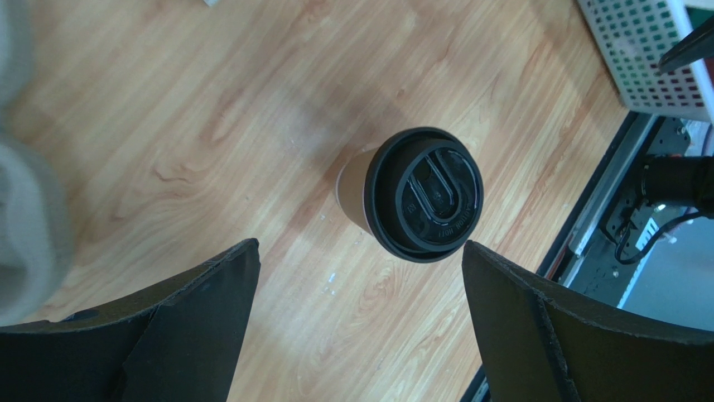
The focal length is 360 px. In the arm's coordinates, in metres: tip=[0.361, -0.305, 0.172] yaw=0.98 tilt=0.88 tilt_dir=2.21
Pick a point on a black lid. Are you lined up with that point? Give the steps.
Black lid: pixel (425, 183)
Spot straight below the gripper: (286, 215)
Offset right in the picture ≈ 0.065 m
Offset up in the picture ≈ 0.028 m
Picture right, in the arm's axes = (cos(yaw), sin(yaw)) = (cos(0.98), sin(0.98)) = (0.557, 0.830)
Picture up, in the arm's axes = (-sin(yaw), cos(yaw)) = (-0.830, 0.557)
Move = offset right × picture right + offset up × picture up = 0.065 × (0.557, 0.830) + 0.028 × (-0.830, 0.557) = (0.013, 0.070) m
Target = tip + move = (0.361, -0.305) + (0.013, 0.070) = (0.374, -0.235) m
Length of the move = √(0.013² + 0.070²) = 0.071 m
Lined up (within 0.02 m)? 0.071 ≥ 0.02, so no
